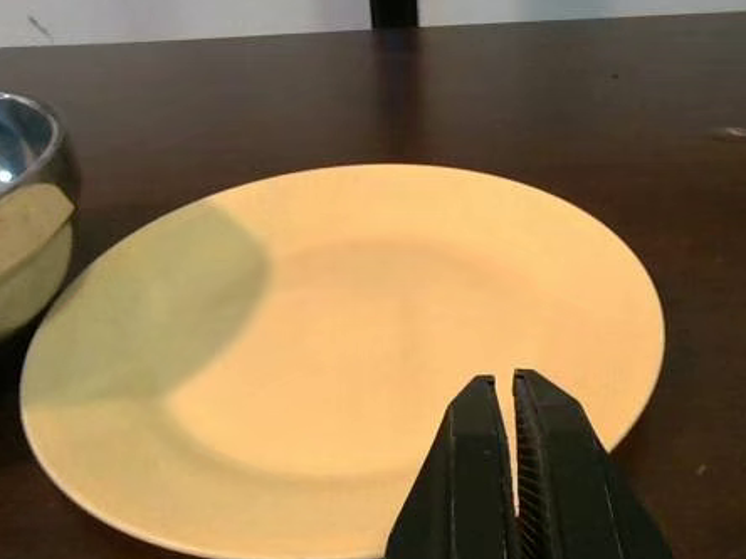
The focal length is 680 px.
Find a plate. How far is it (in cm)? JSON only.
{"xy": [241, 381], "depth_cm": 23.3}
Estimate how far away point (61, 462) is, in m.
0.19
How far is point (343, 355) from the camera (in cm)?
24.3
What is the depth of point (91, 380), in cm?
22.0
